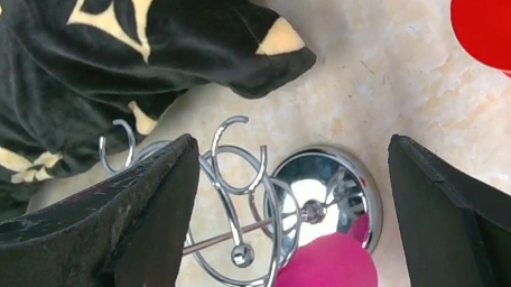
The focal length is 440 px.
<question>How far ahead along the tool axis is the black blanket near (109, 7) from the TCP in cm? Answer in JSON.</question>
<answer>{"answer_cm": 26.6}</answer>
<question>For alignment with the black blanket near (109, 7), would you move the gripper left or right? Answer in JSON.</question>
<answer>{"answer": "left"}</answer>
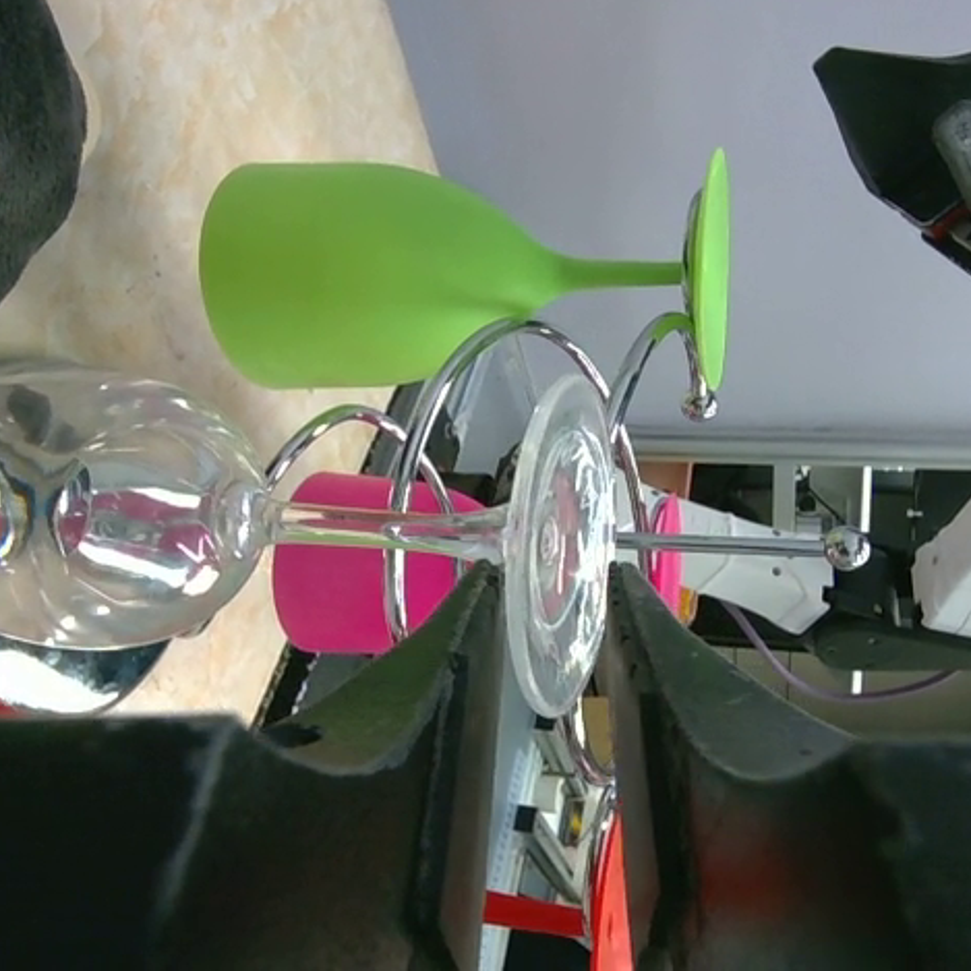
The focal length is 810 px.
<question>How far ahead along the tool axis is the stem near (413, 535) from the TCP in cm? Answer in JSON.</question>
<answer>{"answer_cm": 4.7}</answer>
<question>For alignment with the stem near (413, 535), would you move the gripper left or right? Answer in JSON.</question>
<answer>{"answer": "left"}</answer>
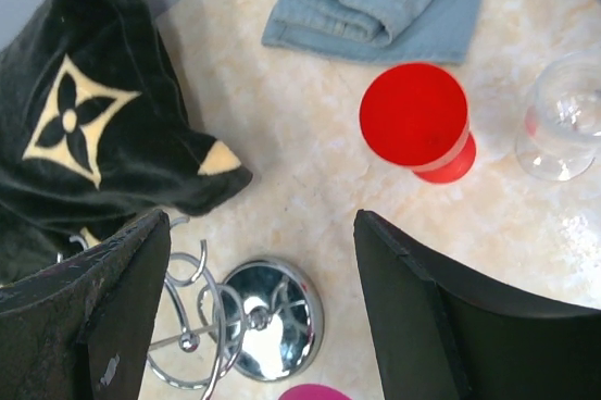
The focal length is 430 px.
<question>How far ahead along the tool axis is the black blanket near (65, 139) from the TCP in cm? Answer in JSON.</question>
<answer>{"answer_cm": 24.4}</answer>
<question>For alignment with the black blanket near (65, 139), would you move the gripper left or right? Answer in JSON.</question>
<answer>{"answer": "left"}</answer>
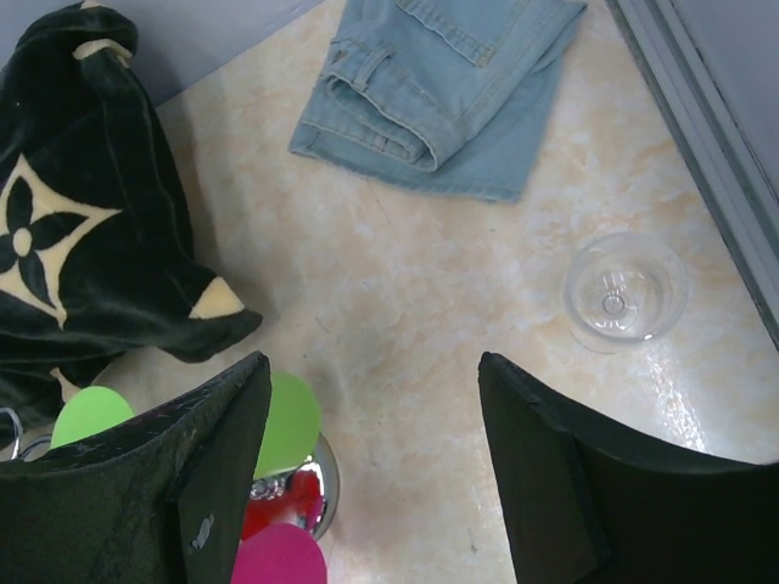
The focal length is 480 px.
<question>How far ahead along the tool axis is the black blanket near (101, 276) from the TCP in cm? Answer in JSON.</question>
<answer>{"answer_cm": 19.8}</answer>
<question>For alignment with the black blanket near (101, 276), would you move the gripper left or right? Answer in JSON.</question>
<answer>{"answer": "left"}</answer>
